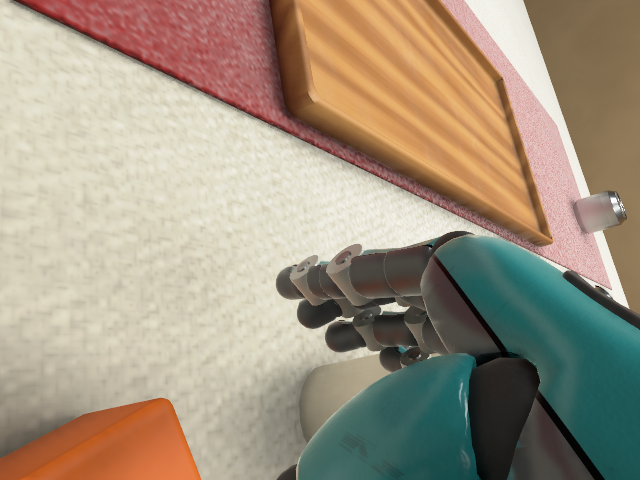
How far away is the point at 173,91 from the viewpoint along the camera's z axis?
10.34 inches

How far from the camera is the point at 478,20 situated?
1.015 metres

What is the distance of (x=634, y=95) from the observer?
2.659 meters

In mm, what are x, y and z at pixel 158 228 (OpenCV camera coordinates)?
(-74, -5, 228)

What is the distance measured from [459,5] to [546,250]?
1.540ft

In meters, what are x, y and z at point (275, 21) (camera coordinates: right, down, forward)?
(-0.031, -0.154, 0.350)

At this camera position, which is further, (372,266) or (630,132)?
(630,132)

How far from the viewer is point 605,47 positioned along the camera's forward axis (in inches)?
109.72

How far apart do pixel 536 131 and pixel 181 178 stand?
1107mm

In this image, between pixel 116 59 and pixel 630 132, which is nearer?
pixel 116 59

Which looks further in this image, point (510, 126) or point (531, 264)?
point (510, 126)

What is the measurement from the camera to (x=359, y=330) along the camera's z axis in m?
0.136

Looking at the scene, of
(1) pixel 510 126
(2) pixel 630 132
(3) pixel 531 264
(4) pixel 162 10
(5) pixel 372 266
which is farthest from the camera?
(2) pixel 630 132

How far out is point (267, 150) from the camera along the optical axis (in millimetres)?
312

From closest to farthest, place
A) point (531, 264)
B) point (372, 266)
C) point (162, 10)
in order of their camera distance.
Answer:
point (531, 264) → point (372, 266) → point (162, 10)

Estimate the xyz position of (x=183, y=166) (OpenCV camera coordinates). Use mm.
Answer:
(-69, -37, 252)

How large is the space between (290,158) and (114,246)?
15.1 centimetres

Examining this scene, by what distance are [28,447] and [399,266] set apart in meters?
0.130

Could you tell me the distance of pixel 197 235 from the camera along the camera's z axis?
24.5cm

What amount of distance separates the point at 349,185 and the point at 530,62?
4.547 ft

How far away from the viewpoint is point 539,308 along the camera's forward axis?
6.1 centimetres

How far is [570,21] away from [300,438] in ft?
11.012

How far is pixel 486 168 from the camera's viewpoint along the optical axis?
2.205ft
